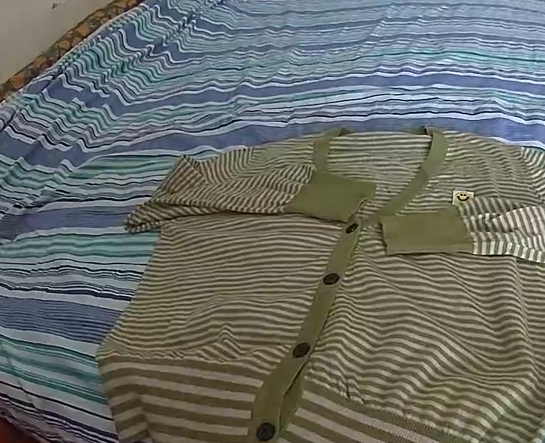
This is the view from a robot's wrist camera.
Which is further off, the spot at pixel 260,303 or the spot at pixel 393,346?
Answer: The spot at pixel 260,303 is further away.
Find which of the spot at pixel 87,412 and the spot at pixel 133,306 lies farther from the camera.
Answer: Farther: the spot at pixel 133,306
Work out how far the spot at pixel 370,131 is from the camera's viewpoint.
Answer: About 65 centimetres from the camera.
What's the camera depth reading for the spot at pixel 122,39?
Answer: 122 centimetres.
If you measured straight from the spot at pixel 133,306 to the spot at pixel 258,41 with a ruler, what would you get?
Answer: Roughly 99 centimetres in a straight line.
